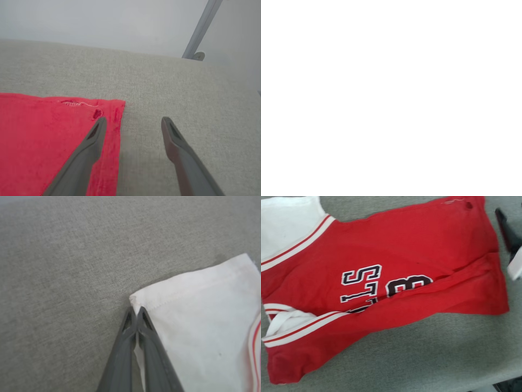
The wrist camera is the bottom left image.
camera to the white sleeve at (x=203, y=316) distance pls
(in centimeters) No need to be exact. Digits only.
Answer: 12
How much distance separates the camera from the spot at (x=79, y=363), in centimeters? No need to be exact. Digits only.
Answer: 9
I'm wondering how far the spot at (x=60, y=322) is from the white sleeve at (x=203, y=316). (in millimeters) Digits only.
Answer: 115
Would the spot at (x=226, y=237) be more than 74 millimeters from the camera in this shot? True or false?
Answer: true
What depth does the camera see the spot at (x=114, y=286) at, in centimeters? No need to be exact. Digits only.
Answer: 11
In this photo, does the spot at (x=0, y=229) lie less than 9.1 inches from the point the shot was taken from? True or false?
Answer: true
